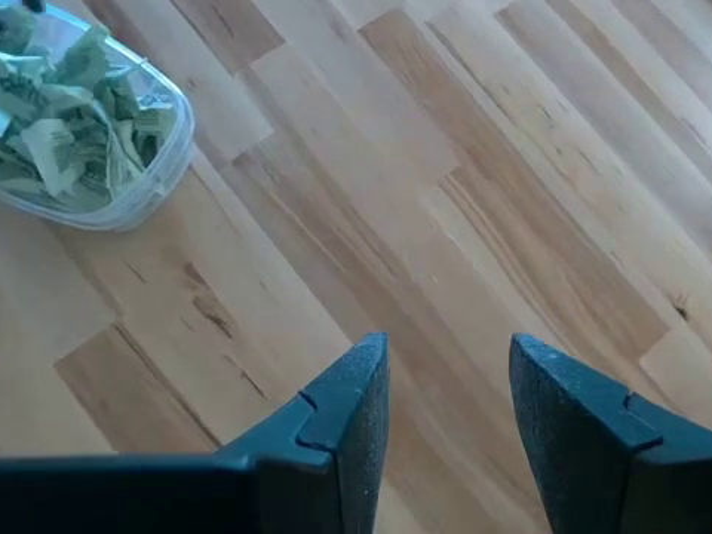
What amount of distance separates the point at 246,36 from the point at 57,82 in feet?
0.39

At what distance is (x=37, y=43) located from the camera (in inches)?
10.79

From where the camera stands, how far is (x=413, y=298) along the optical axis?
0.952 ft

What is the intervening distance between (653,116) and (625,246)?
0.10 m

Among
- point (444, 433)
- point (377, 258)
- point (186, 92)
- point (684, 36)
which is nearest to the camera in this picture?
point (444, 433)

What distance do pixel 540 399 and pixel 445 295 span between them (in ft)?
0.69

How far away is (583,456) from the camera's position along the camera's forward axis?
0.07m

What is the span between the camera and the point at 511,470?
0.27 meters

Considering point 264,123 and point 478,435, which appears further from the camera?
point 264,123

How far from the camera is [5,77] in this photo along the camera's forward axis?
0.26 meters

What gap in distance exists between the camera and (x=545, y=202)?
307mm

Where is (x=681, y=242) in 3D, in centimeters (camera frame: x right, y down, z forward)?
(22.1, -1.7, 30.4)

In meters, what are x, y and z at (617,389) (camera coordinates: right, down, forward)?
(0.042, 0.020, 0.072)

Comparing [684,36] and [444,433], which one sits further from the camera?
[684,36]

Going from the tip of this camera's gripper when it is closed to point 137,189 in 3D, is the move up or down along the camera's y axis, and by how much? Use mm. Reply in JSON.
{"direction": "up", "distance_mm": 59}

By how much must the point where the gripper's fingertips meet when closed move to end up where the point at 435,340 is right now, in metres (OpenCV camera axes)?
(0.025, 0.025, 0.178)

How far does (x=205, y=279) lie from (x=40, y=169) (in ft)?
0.31

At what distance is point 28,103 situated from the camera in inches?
10.17

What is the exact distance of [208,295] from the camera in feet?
0.94

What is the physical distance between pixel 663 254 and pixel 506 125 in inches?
5.39

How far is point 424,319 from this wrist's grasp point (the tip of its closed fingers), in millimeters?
182

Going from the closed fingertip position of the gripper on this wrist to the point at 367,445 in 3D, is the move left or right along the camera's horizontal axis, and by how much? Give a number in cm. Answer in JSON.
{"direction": "left", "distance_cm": 2.1}

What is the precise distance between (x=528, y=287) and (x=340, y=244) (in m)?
0.12

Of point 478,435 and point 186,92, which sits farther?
point 186,92

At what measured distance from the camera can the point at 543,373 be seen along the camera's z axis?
0.08m

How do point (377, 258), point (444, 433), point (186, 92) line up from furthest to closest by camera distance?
point (186, 92), point (377, 258), point (444, 433)

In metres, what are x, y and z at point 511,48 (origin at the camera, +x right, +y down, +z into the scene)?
(0.110, -0.156, 0.333)
